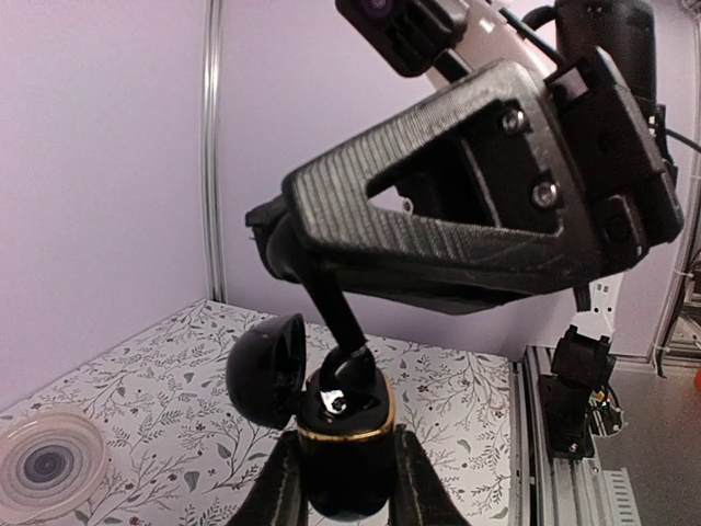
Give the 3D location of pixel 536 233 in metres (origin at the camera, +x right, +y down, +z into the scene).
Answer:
(0.044, -0.006, 0.079)

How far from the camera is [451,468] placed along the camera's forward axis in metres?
0.40

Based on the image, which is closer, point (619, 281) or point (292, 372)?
point (292, 372)

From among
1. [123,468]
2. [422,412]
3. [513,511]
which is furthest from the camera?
[422,412]

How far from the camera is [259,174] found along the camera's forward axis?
0.79m

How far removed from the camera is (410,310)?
29.18 inches

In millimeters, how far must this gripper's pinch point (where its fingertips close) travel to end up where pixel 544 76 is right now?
138

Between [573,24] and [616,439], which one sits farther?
[616,439]

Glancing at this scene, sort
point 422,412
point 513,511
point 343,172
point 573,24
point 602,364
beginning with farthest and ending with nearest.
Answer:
point 422,412 → point 602,364 → point 513,511 → point 573,24 → point 343,172

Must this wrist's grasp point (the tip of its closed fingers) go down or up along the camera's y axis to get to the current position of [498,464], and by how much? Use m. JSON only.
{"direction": "down", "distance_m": 0.208}

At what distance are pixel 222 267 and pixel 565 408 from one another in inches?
31.14

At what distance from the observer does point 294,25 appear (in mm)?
673

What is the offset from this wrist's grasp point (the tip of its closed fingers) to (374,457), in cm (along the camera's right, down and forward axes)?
(0.5, -0.9, -2.2)

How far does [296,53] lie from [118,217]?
0.48 meters

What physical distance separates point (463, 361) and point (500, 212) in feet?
1.99

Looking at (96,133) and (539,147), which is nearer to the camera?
(539,147)

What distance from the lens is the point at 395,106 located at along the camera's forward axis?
25.73 inches

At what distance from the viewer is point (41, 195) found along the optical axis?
447 mm

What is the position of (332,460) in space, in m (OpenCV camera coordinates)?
(-0.003, 0.042, 0.070)

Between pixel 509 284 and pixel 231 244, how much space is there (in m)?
0.85

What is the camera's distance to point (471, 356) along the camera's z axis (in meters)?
0.66

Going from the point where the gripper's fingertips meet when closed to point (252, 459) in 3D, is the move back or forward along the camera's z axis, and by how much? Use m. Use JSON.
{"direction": "forward", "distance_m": 0.311}

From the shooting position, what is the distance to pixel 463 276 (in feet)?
0.26

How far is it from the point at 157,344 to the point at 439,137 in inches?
28.25

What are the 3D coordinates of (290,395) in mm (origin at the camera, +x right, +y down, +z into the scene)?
(-13, 31, 80)

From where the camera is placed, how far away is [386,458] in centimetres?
7.4

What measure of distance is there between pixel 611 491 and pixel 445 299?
45.9 centimetres
